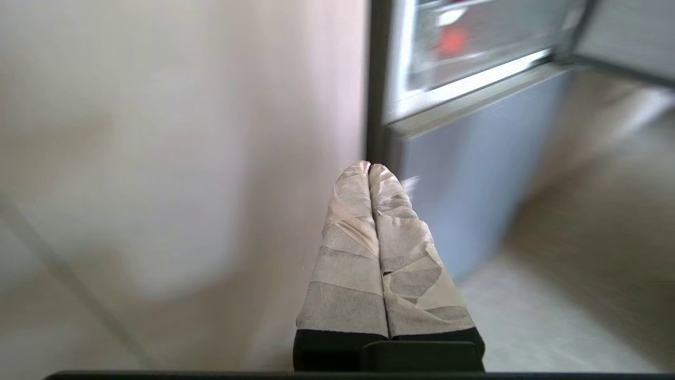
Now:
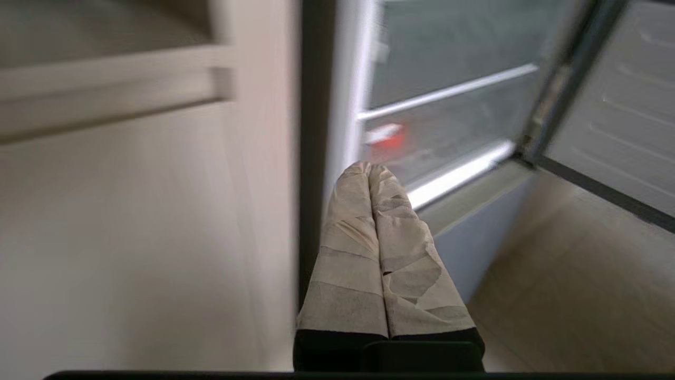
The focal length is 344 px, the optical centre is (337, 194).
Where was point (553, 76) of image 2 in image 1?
out of view
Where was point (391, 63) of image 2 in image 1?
out of view
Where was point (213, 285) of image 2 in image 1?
[311, 109]
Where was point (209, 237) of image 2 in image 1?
[313, 61]
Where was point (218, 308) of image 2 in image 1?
[311, 134]
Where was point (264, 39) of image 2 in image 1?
out of view
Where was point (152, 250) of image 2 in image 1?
[279, 58]
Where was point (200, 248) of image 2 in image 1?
[307, 70]
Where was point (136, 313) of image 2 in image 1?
[263, 112]
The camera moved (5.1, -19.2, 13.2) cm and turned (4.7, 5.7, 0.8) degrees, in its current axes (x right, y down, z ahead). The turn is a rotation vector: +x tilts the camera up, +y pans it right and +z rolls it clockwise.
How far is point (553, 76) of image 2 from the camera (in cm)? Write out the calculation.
In image 1: out of view, so can't triangulate
Depth ≈ 65.6 cm
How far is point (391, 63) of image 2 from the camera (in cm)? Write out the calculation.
In image 1: out of view, so can't triangulate
Depth ≈ 41.3 cm
